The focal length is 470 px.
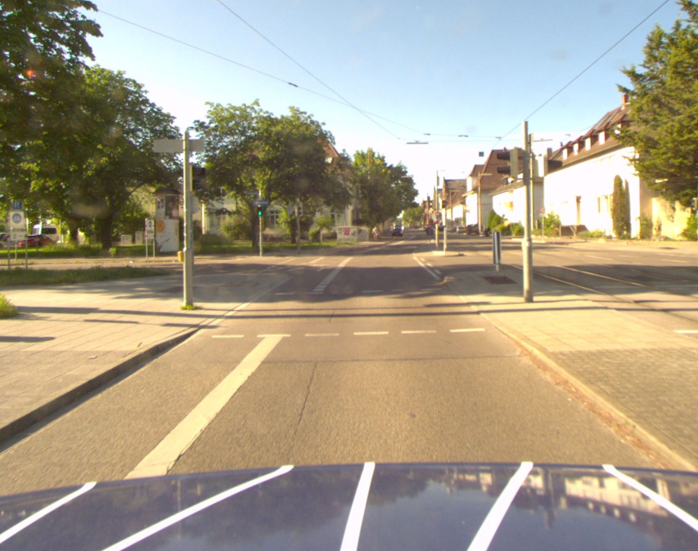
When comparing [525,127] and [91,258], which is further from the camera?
[91,258]

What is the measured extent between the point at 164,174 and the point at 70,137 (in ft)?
57.5

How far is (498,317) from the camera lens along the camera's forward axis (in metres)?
8.04

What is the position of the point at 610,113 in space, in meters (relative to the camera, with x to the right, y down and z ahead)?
(27.63, -17.06, 46.50)

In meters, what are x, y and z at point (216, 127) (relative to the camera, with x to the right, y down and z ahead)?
(-8.40, -9.47, 29.15)

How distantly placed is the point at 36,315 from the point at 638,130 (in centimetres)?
3466

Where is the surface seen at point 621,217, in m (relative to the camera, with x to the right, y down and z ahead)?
(20.42, -4.31, 33.70)

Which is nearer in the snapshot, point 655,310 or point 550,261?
point 655,310

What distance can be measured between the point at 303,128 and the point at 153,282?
1961 cm

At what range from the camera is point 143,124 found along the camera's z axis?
3058 centimetres

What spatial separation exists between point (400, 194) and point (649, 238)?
126 ft

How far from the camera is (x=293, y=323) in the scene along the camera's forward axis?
8419mm

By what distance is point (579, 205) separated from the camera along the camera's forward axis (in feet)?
144

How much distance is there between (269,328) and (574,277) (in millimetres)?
9547

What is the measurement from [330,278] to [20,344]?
9.30 m

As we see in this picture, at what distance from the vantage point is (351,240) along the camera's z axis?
143 ft

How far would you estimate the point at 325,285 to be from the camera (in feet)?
43.7

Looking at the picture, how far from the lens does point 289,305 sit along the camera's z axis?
10393 millimetres

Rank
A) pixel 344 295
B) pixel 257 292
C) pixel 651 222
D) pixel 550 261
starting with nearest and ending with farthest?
1. pixel 344 295
2. pixel 257 292
3. pixel 550 261
4. pixel 651 222

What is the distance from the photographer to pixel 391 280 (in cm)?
1403

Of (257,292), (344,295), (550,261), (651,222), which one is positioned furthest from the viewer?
(651,222)

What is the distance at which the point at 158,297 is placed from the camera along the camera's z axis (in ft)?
37.8

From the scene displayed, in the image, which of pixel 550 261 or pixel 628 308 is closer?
pixel 628 308
